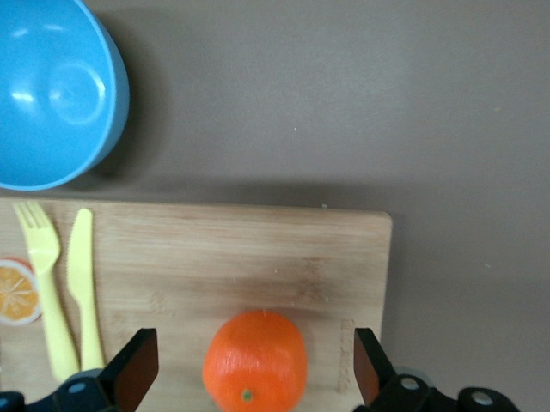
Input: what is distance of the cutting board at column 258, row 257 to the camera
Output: It's 25.7 centimeters away.
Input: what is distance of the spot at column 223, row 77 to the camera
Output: It's 24.5 centimeters away.
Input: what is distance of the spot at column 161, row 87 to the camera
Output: It's 24.9 centimeters away.
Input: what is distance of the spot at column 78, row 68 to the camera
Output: It's 23.8 centimeters away.
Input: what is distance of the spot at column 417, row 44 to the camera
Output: It's 23.1 centimeters away.
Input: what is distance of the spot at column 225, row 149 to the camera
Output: It's 25.5 centimeters away.
